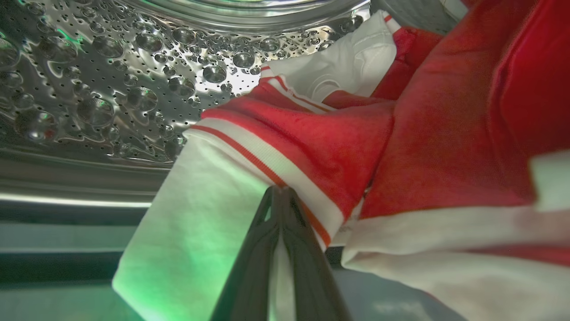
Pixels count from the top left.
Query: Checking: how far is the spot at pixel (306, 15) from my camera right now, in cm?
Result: Looks like 26.1 centimeters.
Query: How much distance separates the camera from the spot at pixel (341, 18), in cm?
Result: Close to 25.1 centimeters.
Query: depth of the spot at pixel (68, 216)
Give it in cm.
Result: The camera is 7.7 centimeters from the spot at pixel (68, 216).
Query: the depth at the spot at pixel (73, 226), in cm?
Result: Close to 7.7 centimeters.
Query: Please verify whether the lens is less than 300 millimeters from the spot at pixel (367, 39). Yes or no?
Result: yes
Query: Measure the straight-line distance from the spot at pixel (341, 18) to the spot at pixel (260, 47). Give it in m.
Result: Around 0.104 meters, point to point.
